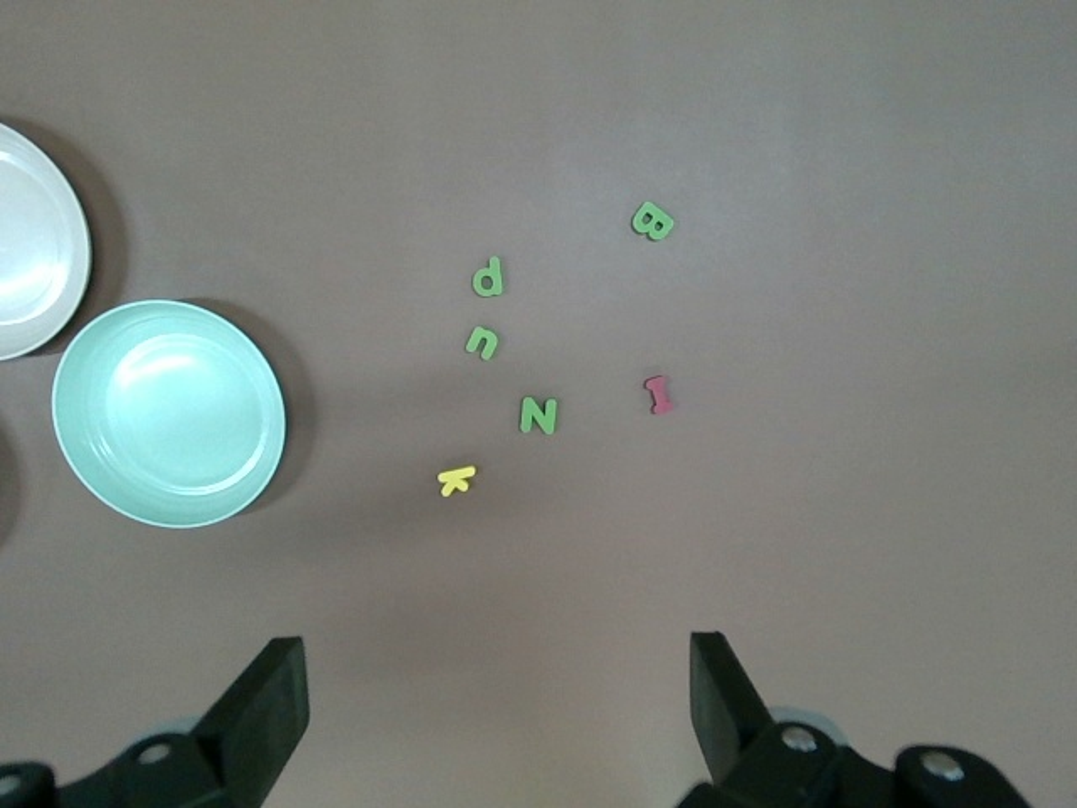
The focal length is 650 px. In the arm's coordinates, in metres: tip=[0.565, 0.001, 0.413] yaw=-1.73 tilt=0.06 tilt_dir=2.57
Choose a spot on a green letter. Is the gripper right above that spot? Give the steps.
Green letter: pixel (532, 416)
Going straight down, the gripper lands at: (535, 395)
Error right in the image: about -0.003 m
Error up in the image: about -0.019 m
Image right, in the arm's axes = (cos(yaw), sin(yaw)) = (cos(-1.73), sin(-1.73)) = (-0.159, -0.987)
Image up, in the arm's axes = (-sin(yaw), cos(yaw)) = (0.987, -0.159)
Move = error right * image right + error up * image up = -0.003 * (-0.159, -0.987) + (-0.019) * (0.987, -0.159) = (-0.018, 0.006) m
Goal = tip + move = (0.565, 0.001) + (-0.018, 0.006) = (0.547, 0.007) m
Distance to move = sqrt((-0.018)^2 + 0.006^2) = 0.019 m
Lined up (within 0.02 m)? 0.019 < 0.02, so yes
